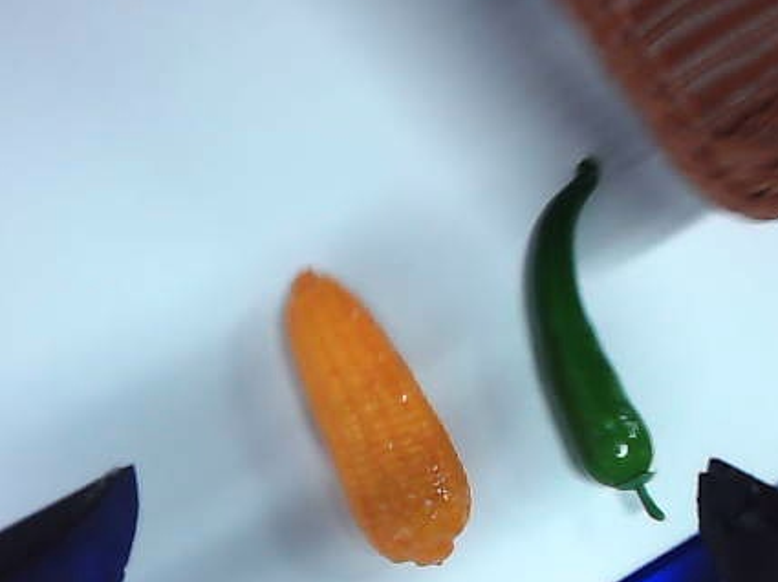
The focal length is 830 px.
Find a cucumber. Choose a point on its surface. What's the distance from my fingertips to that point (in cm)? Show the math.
Where the fingertips would meet: pixel (421, 491), depth: about 13.3 cm
Cucumber: pixel (583, 341), depth: about 36.2 cm
Ahead = object depth - fingertip depth = 36.2 - 13.3 = 22.9 cm
Right of the fingertips: about 7.0 cm
Down from the fingertips: about -1.9 cm
Straight-line distance = sqrt(ahead^2 + right^2 + down^2) = sqrt(22.9^2 + 7.0^2 + (-1.9)^2) = 24.0 cm
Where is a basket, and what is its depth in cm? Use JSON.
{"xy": [777, 30], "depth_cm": 40.0}
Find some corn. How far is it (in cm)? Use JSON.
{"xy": [372, 416], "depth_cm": 32.3}
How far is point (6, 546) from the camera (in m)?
0.10
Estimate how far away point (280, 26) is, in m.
0.42
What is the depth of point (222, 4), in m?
0.42
